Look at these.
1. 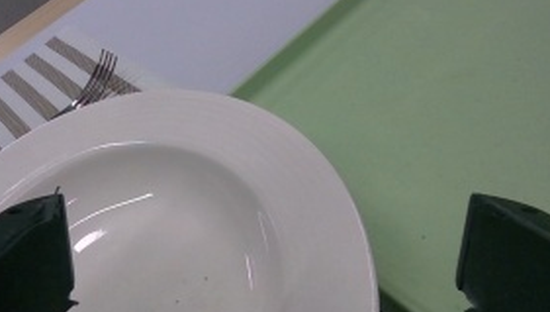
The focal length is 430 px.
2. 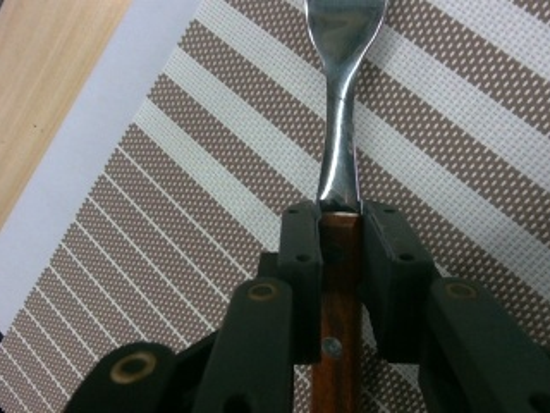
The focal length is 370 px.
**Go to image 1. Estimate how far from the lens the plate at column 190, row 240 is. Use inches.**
7.5 in or so.

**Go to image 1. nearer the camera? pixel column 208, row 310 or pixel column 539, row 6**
It looks like pixel column 208, row 310 is nearer.

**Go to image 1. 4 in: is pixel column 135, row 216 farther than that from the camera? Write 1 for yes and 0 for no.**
1

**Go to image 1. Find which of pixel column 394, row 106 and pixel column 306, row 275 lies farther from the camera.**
That's pixel column 394, row 106.

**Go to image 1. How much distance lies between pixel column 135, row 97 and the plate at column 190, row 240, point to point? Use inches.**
I'd say 3.3 in.

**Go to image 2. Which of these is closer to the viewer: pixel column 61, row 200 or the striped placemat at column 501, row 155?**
The striped placemat at column 501, row 155 is closest.

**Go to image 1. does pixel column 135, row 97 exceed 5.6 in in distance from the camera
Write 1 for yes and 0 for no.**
1

